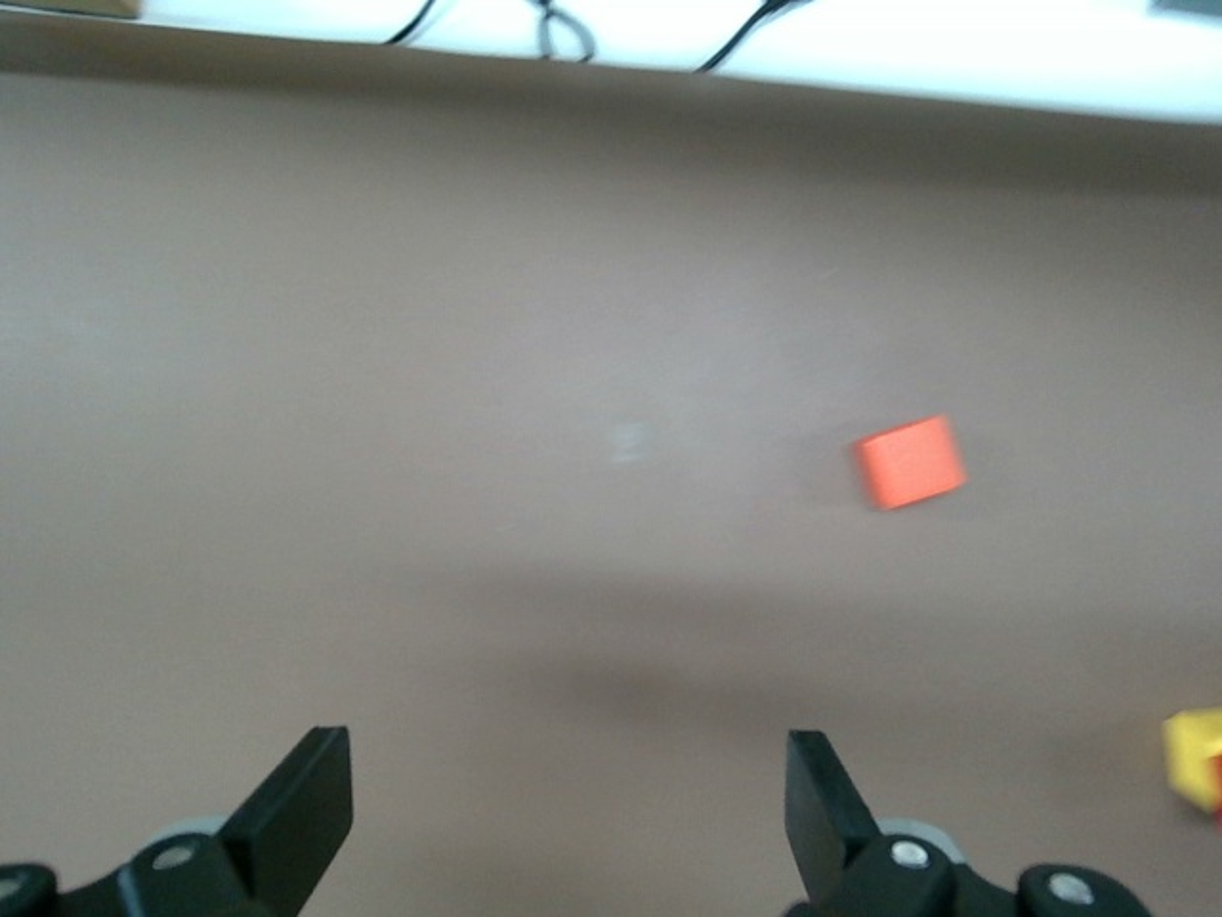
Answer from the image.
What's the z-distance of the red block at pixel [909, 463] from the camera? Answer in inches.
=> It's about 19.6in away.
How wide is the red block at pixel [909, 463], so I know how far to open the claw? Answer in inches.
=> Best guess: 2.5in.
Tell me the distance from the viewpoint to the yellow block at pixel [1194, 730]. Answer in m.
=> 0.502m, roughly.
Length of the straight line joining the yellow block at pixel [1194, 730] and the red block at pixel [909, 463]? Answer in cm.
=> 27.0cm or so.
